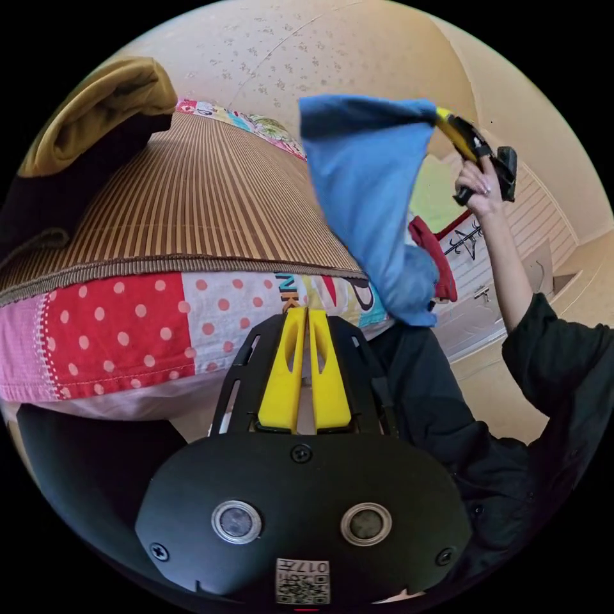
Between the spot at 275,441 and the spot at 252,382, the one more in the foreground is the spot at 275,441.
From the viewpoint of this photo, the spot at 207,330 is 12.9cm away.
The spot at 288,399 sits 6.8cm from the camera.
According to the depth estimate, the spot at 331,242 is 29.6cm from the camera.
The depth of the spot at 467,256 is 166.7cm.
